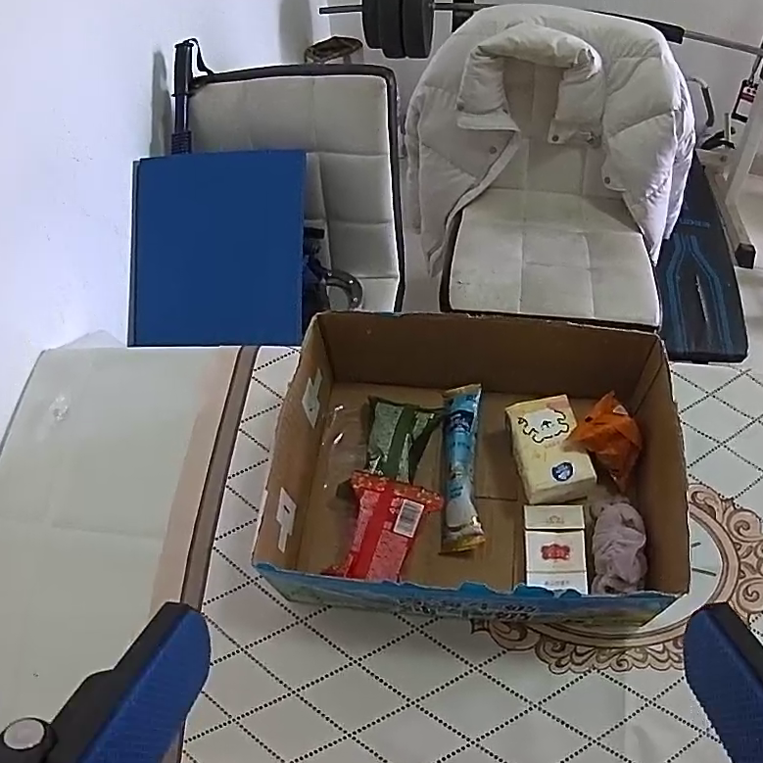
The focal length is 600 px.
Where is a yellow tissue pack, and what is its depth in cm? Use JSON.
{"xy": [545, 449], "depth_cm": 55.4}
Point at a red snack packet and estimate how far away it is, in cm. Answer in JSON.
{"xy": [383, 534], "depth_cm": 51.6}
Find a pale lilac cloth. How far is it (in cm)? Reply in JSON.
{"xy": [618, 547], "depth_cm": 50.6}
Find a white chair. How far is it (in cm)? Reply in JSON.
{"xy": [543, 258], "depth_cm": 120.1}
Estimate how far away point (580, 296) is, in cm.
114.5
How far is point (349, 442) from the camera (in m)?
0.613
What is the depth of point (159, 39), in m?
0.827
